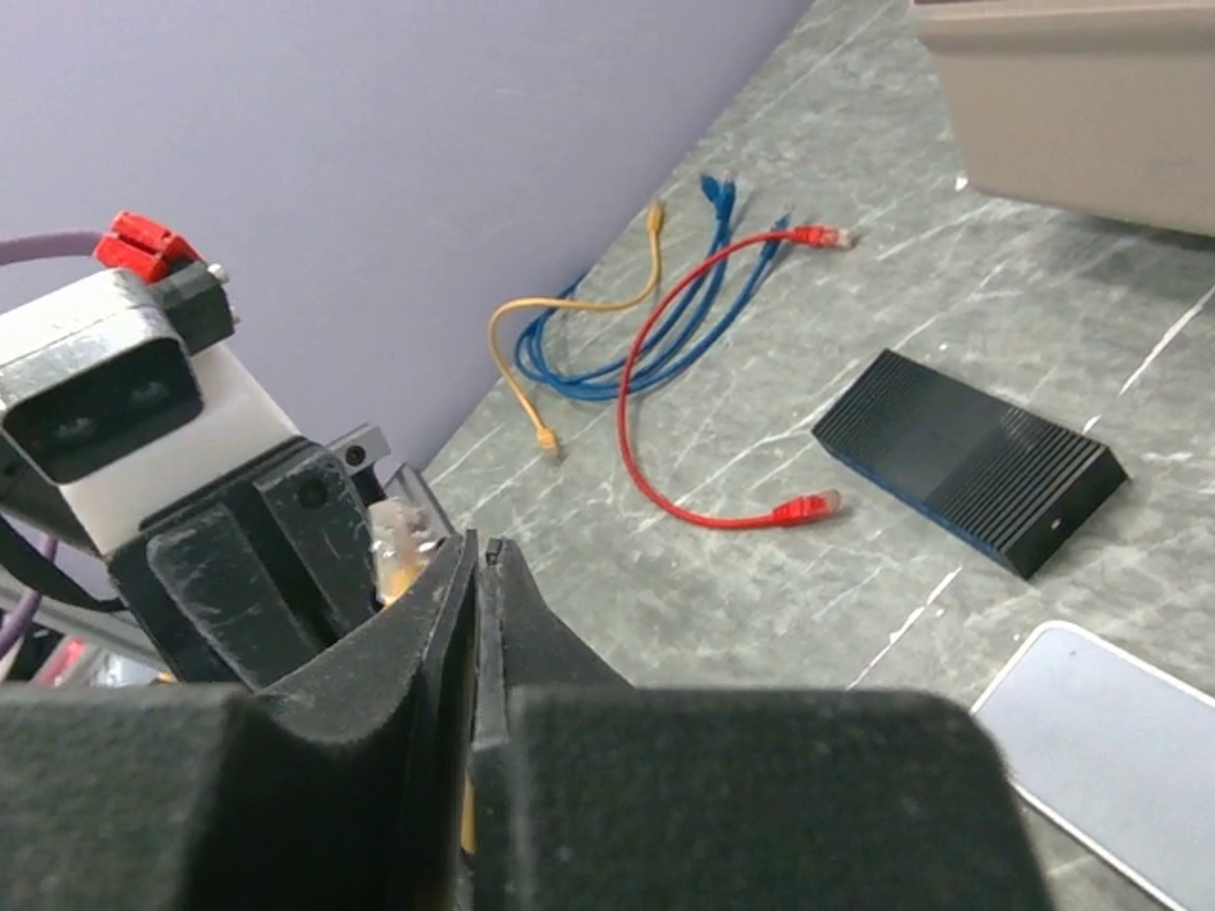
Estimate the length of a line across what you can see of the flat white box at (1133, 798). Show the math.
Real size ≈ 7.1 cm
Edges: (1101, 860), (1194, 687)
Size in the image = √((1194 - 1101)² + (860 - 687)²) = 196 px
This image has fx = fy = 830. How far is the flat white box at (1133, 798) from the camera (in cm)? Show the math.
Depth = focal length · real size / size in the image = 830 · 7.1 / 196 = 30.1 cm
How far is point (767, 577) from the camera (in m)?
0.483
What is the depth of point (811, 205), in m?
0.634
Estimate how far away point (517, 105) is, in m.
0.764
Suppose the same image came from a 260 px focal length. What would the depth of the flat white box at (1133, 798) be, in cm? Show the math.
Depth = focal length · real size / size in the image = 260 · 7.1 / 196 = 9.4 cm
